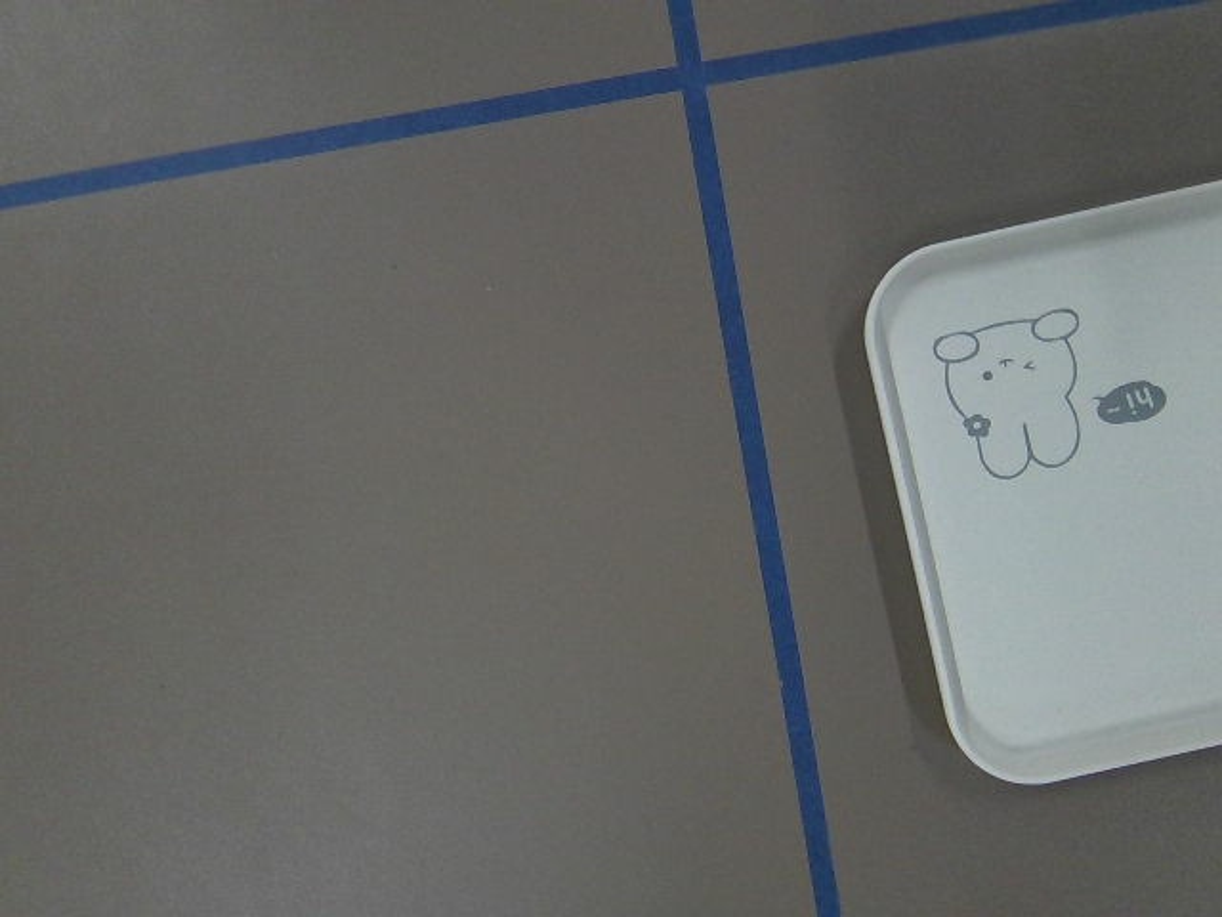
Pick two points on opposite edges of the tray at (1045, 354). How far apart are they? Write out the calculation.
Real size ≈ 22.1 cm
Edge pixels: (1034, 224), (1151, 758)
Size in pixels = √((1151 - 1034)² + (758 - 224)²) = 547 px
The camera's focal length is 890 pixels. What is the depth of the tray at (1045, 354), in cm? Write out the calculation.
Depth = focal length · real size / size in pixels = 890 · 22.1 / 547 = 36.0 cm
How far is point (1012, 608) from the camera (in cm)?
36.1
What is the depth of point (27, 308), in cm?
36.6
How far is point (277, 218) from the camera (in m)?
0.364
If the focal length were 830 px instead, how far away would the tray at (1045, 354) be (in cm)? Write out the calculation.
Depth = focal length · real size / size in pixels = 830 · 22.1 / 547 = 33.5 cm
